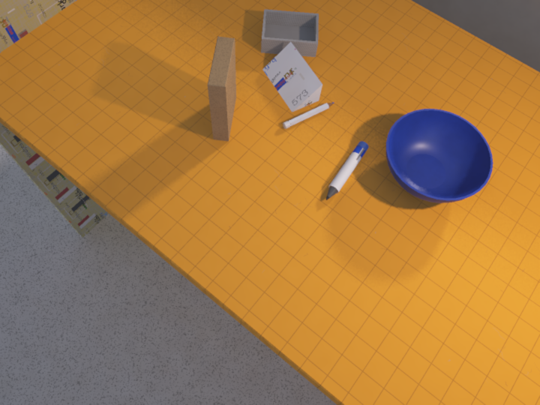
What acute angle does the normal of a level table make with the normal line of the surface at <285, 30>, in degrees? 0
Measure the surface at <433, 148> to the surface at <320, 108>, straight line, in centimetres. 19
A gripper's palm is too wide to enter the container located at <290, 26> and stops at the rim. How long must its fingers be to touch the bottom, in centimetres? 3
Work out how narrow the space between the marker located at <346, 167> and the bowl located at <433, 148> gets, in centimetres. 3
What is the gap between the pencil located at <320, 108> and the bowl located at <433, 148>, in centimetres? 11
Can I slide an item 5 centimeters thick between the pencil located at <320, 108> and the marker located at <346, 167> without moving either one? Yes
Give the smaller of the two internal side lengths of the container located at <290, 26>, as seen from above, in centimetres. 6
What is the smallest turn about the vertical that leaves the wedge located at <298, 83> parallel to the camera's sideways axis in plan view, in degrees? 61
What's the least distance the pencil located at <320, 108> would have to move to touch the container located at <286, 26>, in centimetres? 10
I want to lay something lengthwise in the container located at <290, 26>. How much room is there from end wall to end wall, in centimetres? 9
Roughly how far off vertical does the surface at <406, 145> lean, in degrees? 48
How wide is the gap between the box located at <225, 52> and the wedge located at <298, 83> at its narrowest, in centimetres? 7
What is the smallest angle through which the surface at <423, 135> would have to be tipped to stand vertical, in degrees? 41
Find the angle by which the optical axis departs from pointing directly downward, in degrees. 26
